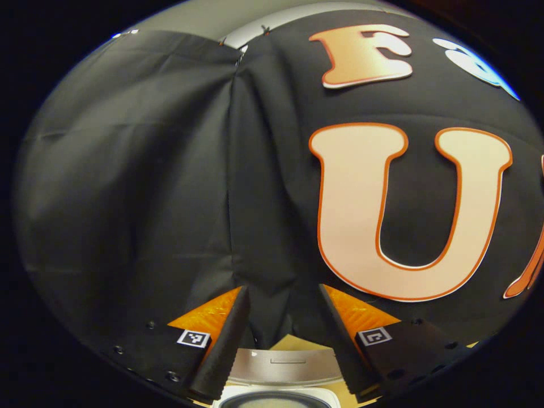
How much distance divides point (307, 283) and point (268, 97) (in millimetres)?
616

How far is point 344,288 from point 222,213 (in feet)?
1.256

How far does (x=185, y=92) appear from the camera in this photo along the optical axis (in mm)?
412

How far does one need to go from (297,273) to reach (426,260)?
0.347 m

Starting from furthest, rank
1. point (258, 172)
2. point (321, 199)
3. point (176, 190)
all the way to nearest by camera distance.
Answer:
point (258, 172), point (176, 190), point (321, 199)

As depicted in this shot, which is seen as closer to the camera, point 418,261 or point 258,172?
point 418,261

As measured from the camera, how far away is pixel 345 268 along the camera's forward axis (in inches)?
12.17

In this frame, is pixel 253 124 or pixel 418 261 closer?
pixel 418 261

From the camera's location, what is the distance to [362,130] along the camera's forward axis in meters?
0.265

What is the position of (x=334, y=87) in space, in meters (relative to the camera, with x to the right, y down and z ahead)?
(0.127, -0.277, 0.288)

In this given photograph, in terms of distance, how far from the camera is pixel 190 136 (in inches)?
17.53

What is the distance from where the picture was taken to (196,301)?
0.428 meters

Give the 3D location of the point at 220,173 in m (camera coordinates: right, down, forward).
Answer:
(-0.149, -0.099, 0.503)

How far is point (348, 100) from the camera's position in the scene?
277mm

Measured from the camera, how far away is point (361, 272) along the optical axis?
28.5cm

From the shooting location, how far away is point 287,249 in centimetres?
47.1

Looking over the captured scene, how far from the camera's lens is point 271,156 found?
483mm

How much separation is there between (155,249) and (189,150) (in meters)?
0.311

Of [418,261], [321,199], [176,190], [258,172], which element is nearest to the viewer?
[418,261]

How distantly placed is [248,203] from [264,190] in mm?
62

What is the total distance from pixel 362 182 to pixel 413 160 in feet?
0.335

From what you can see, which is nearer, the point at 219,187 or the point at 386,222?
the point at 386,222

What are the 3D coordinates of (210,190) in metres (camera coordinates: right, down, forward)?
(-0.171, -0.044, 0.482)
